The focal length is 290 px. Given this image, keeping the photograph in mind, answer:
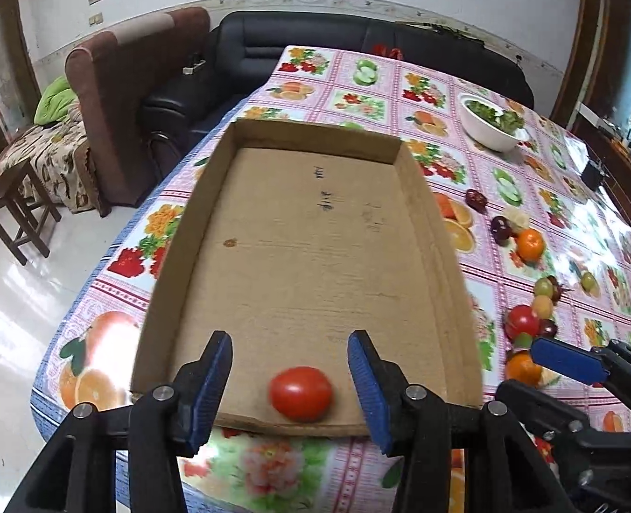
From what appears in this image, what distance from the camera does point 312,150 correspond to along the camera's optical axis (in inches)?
13.35

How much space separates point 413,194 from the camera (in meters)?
0.28

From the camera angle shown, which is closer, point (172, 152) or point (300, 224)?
point (300, 224)

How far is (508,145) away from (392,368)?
48.5 centimetres

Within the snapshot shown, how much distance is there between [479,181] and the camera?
350mm

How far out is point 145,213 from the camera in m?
0.25

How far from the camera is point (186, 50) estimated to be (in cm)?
117.4

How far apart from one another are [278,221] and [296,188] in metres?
0.05

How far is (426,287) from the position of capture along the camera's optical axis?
0.23 metres

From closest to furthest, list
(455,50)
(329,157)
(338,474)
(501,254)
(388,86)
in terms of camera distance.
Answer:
(338,474)
(501,254)
(329,157)
(388,86)
(455,50)

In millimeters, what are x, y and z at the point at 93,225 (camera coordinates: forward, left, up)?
(1239, 1220, 183)

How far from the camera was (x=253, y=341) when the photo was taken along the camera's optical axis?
0.602ft

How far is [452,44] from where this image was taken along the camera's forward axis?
110.3 cm

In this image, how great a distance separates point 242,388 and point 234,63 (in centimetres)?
162.3

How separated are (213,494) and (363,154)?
1.197 ft

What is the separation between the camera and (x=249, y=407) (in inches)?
6.16

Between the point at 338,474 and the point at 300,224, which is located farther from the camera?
the point at 300,224

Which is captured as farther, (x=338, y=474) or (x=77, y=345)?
(x=77, y=345)

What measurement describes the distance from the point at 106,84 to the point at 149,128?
1.131 ft

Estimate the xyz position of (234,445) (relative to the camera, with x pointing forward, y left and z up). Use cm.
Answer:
(13.9, 4.6, -11.3)

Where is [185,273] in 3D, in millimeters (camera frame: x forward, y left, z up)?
(198, 96, -12)

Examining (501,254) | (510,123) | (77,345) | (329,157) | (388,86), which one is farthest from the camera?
(388,86)

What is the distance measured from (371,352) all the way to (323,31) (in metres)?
1.60
